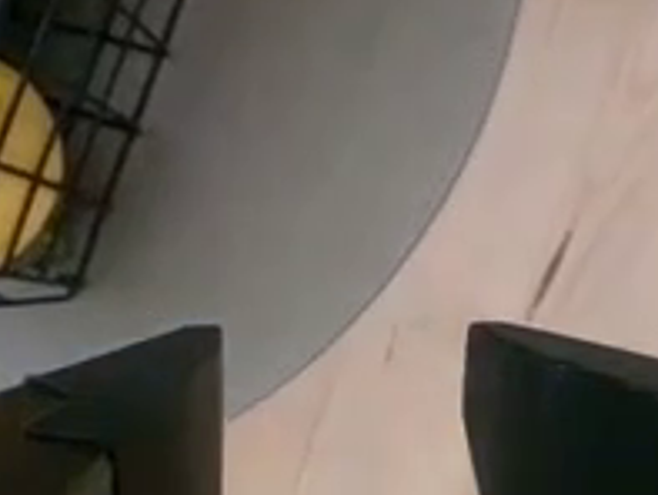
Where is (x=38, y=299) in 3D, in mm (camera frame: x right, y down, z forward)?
(-104, 18, 378)

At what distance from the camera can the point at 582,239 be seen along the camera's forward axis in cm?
33.1

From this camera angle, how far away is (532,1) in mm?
351

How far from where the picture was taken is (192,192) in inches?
14.70

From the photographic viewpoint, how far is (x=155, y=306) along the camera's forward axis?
1.212 ft

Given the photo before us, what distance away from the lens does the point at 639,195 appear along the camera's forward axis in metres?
0.33

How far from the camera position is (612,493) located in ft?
0.27

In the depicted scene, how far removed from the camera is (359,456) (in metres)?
0.34

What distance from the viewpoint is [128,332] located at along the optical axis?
37.1 cm

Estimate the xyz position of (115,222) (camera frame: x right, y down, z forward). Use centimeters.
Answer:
(-7.7, -0.9, 38.0)

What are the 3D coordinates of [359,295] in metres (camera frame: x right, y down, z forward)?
(0.009, 0.015, 0.348)

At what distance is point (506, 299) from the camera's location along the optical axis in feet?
1.10

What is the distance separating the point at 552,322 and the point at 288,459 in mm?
92
